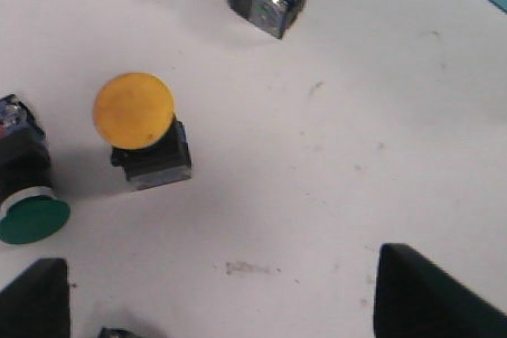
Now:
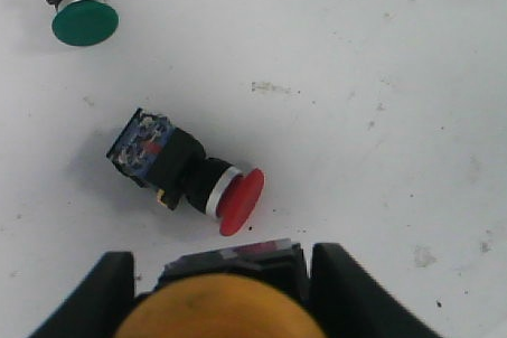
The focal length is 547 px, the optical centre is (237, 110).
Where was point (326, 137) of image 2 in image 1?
[311, 320]
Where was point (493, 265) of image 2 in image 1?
out of view
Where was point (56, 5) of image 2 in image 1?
out of view
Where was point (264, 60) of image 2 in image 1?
[234, 234]
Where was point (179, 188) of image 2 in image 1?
out of view
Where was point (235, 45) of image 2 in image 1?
[201, 219]
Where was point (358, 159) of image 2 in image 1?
out of view
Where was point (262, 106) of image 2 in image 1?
[237, 290]
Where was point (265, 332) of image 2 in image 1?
out of view
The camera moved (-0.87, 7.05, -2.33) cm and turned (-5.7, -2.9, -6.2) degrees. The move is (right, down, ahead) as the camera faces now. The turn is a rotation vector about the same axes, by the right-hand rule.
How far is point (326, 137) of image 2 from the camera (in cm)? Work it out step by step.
Match in image 1: (311, 320)
Lens distortion: small
With the camera's turn undone = (311, 320) rotated by (5.7, 2.9, 6.2) degrees = (317, 269)
Disparity in y = 269 - 137 = 132 px
Pixels from centre = 269 - 110 = 159 px
Depth = (focal length * move down - pixels from centre * move ahead) / disparity = (547 * 7.05 - 159 * (-2.33)) / 132 = (3856.35 - (-370.47)) / 132 = 4226.82 / 132 = 32.0 cm
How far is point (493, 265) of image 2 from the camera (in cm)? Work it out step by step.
Match in image 1: out of view, so can't triangulate
Depth ~ 29.5 cm
